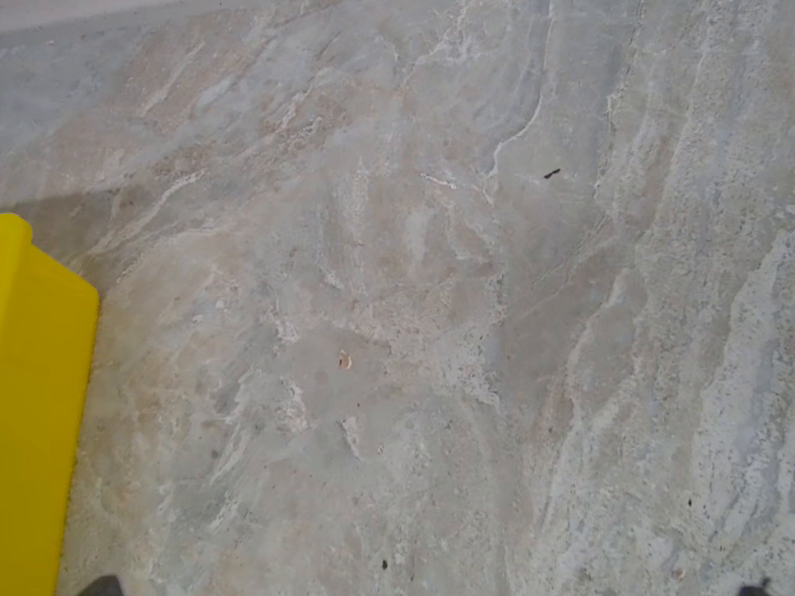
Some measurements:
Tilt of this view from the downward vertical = 28°
